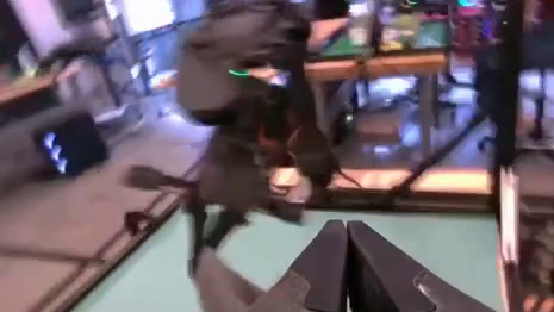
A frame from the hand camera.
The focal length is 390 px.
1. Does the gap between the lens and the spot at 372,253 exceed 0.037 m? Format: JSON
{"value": true}
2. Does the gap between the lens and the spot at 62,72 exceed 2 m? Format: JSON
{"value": true}
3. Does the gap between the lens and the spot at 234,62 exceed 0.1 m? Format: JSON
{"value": true}
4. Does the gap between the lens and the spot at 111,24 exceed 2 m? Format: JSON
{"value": true}
